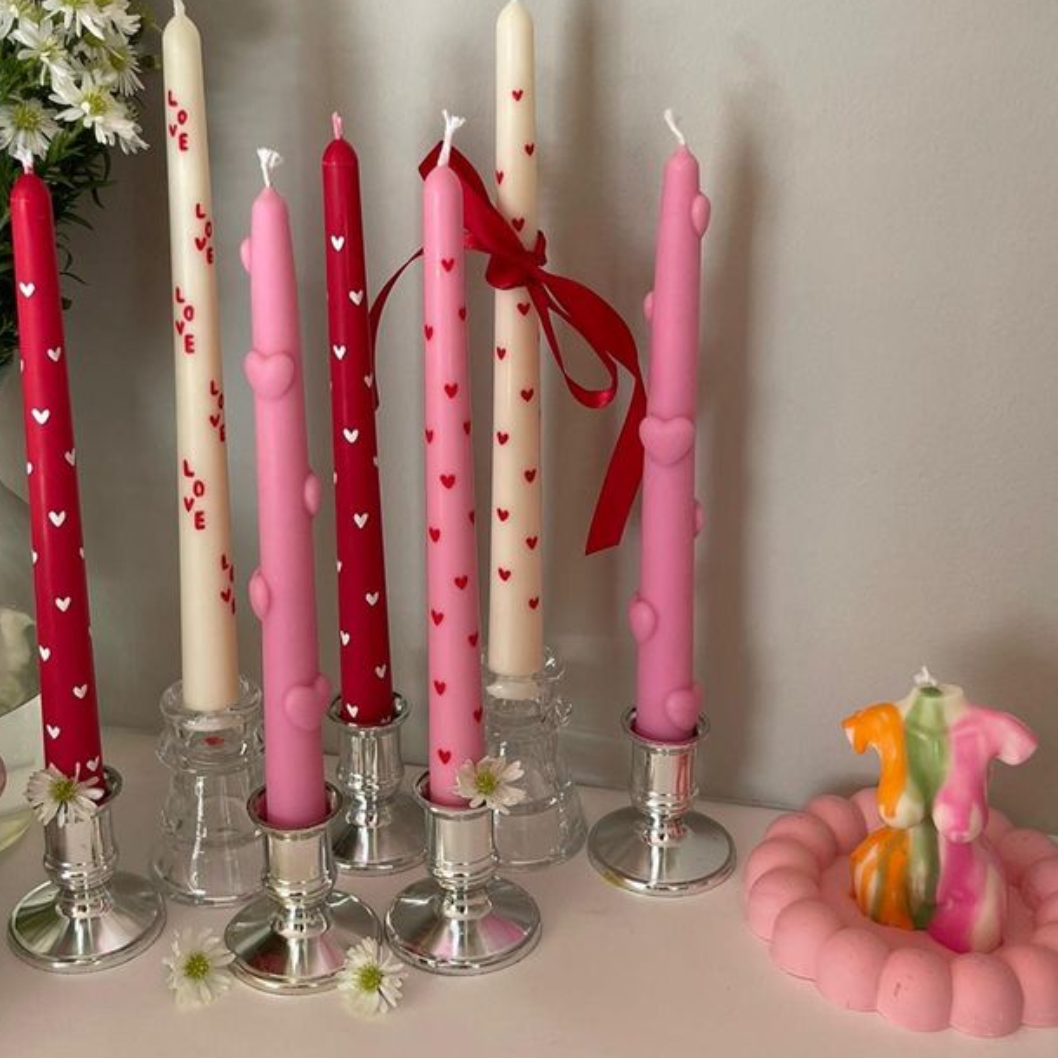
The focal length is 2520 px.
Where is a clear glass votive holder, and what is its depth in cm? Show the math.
Position in the image: (209, 800)
Opposite edges: (205, 905), (242, 676)
Apparent span = sqrt((242 - 205)**2 + (905 - 676)**2) = 232 px
Real span ~ 9.5 cm
Depth = focal length * real span / apparent span = 2520 * 9.5 / 232 = 103.2 cm
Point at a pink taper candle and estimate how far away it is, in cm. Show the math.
Position in the image: (450, 489)
Opposite edges: (445, 119), (456, 801)
Apparent span = sqrt((456 - 445)**2 + (801 - 119)**2) = 682 px
Real span ~ 25.4 cm
Depth = focal length * real span / apparent span = 2520 * 25.4 / 682 = 93.9 cm
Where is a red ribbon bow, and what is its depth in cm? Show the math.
Position in the image: (568, 311)
Opposite edges: (440, 148), (638, 489)
Apparent span = sqrt((638 - 440)**2 + (489 - 148)**2) = 394 px
Real span ~ 15.3 cm
Depth = focal length * real span / apparent span = 2520 * 15.3 / 394 = 97.9 cm
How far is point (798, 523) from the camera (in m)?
1.032
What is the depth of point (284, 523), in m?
0.937
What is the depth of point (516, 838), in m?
1.031
